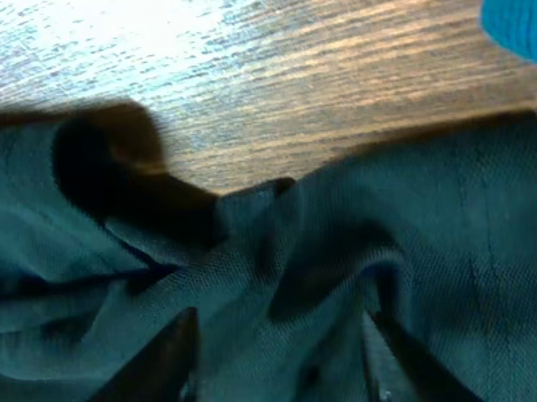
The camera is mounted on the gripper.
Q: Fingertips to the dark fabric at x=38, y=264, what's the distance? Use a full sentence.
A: From the end effector fingertips to the dark fabric it is 9.4 cm.
